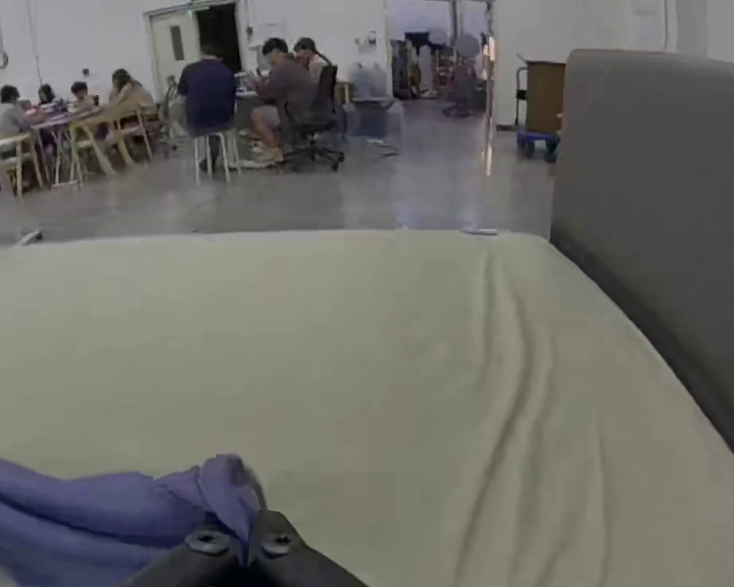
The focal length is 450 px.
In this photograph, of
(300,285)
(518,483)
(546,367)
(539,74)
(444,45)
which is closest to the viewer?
(518,483)

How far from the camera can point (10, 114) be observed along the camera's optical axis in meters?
3.436

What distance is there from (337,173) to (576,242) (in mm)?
3178

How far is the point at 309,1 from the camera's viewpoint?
5.750m

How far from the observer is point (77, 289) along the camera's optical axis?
890mm

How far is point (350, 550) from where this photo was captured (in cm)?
41.5

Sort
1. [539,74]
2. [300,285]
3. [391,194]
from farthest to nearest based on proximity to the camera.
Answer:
[539,74] → [391,194] → [300,285]

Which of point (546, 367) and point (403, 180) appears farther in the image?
point (403, 180)

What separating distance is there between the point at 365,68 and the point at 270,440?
6561 millimetres

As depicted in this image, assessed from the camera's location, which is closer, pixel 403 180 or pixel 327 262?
pixel 327 262

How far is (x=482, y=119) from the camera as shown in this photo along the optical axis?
23.550 feet

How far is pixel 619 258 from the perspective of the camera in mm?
911

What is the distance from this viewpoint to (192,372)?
65.5 cm

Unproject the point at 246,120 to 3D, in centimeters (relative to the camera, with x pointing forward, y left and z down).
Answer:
(400.5, 107.4, -166.4)

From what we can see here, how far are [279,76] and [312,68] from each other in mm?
396

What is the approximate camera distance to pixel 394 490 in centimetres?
49.1

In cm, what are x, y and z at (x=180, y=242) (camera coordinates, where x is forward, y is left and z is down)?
(115.8, 50.2, -14.6)

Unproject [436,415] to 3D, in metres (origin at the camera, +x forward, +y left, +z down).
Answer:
(0.606, -0.100, 0.163)

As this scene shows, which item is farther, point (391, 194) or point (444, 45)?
point (444, 45)

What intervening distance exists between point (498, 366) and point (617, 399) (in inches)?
8.01

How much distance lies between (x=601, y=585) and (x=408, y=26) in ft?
24.308

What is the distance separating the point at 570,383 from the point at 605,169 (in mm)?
538

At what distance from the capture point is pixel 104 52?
547.6 cm
